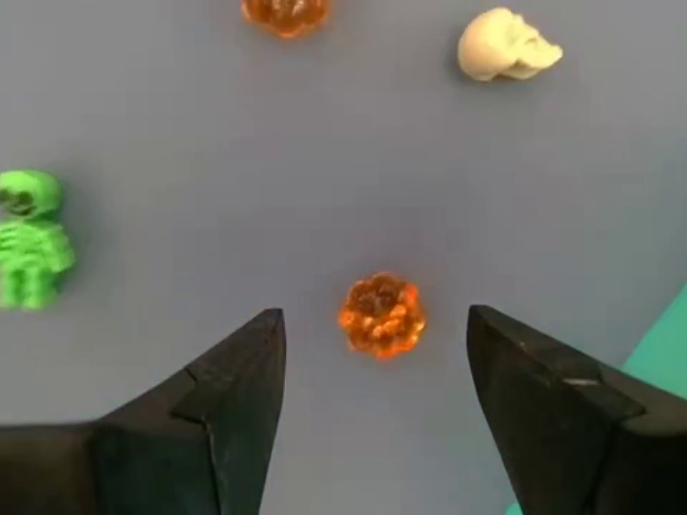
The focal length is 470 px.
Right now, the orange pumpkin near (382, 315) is 2.0 centimetres from the gripper tips.
